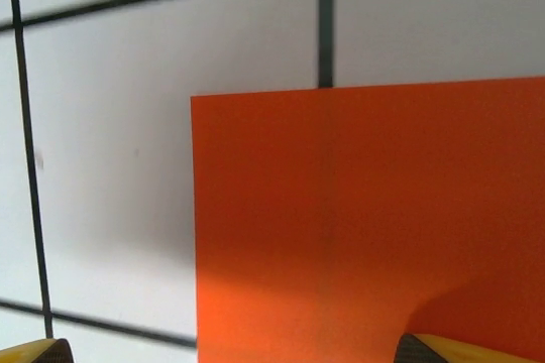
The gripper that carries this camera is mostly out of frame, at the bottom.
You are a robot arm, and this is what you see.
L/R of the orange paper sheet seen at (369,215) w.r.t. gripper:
Right
